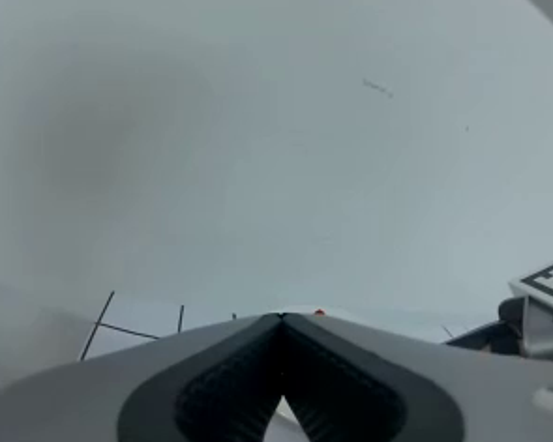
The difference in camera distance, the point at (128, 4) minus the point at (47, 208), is -8.0 cm.
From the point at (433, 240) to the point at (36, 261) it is 63.8 cm.
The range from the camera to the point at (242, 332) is 10.0 cm.
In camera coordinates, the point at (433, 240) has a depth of 43.5 cm.
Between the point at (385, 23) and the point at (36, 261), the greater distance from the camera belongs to the point at (36, 261).
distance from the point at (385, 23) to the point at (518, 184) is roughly 38.4 cm
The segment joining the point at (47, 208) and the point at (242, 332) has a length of 40.3 cm.
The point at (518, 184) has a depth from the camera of 42.2 cm.
